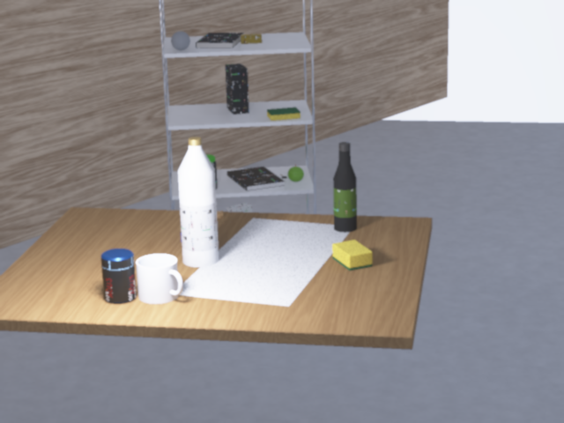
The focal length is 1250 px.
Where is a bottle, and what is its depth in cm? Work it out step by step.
Position in the image: (197, 207)
Endpoints: (194, 136), (200, 266)
Apparent size = √((200 - 194)² + (266 - 136)²) = 130 px
Real size ≈ 31.7 cm
Depth = focal length · real size / apparent size = 1250 · 31.7 / 130 = 304.8 cm
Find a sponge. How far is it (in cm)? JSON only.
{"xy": [352, 255], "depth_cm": 298.6}
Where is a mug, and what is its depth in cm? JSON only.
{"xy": [158, 278], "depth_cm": 281.1}
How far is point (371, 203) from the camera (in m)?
6.076
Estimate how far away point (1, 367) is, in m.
4.417
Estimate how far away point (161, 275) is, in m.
2.811
